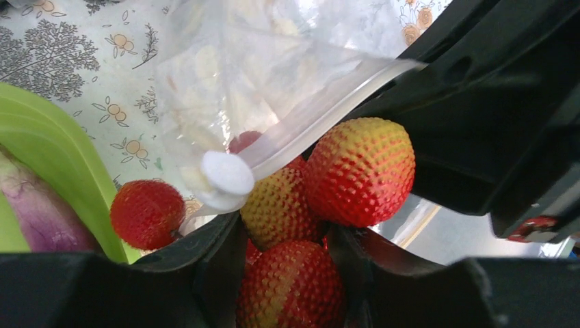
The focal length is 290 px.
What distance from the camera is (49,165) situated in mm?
244

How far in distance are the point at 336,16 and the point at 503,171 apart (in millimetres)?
311

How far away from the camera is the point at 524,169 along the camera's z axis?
89 millimetres

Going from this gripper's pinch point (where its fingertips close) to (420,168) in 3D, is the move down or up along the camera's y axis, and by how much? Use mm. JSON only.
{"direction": "up", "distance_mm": 18}

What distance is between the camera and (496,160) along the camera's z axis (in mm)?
99

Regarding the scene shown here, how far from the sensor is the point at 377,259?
0.239 feet

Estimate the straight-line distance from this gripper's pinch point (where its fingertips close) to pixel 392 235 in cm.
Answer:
32.8

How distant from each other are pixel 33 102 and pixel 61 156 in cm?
8.6

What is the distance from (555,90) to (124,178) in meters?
0.300

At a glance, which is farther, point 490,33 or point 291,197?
point 291,197

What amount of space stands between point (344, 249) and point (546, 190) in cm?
5.9

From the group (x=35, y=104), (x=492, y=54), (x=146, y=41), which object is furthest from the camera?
(x=146, y=41)

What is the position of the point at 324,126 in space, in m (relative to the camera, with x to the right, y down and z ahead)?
(0.010, -0.012, 0.088)

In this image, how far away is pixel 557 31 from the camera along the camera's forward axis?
0.064m

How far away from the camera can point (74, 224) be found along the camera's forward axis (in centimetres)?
23.2

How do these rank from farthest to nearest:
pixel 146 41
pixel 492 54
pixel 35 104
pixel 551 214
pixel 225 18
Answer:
pixel 225 18 → pixel 146 41 → pixel 35 104 → pixel 551 214 → pixel 492 54

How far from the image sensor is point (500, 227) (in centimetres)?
10.4

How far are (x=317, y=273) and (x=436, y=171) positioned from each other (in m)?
0.068

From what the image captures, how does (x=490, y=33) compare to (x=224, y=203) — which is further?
(x=224, y=203)

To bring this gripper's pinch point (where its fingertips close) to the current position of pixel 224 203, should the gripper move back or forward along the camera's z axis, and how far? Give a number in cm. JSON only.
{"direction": "back", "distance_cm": 5.1}

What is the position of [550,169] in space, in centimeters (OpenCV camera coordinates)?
(7.1, 0.1, 7.9)

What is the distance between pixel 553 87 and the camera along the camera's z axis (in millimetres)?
68

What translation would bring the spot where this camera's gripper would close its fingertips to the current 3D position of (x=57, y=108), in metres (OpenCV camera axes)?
(-0.144, -0.055, 0.032)

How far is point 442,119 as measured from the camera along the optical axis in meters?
0.097

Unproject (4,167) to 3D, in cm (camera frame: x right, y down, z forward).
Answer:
(-21.4, 0.0, 21.7)

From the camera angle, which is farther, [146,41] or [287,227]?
[146,41]
